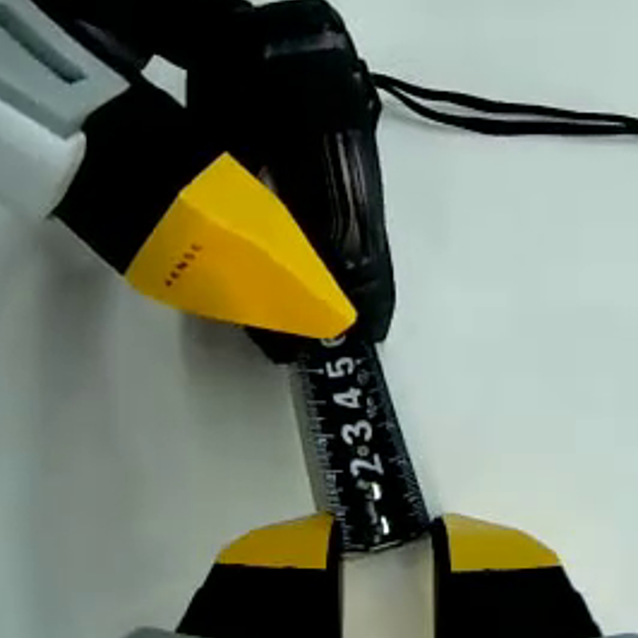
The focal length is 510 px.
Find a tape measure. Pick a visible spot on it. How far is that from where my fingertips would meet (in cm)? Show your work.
Where the fingertips would meet: pixel (406, 510), depth: about 12.5 cm
Tape measure: pixel (353, 442), depth: about 12.1 cm
Ahead = object depth - fingertip depth = 12.1 - 12.5 = -0.4 cm
Right of the fingertips: about -1.3 cm
Down from the fingertips: about -2.1 cm
Total distance = sqrt(ahead^2 + right^2 + down^2) = sqrt((-0.4)^2 + (-1.3)^2 + (-2.1)^2) = 2.5 cm
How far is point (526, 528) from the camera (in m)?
0.121
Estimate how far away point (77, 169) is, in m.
0.078
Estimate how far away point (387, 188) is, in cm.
18.9
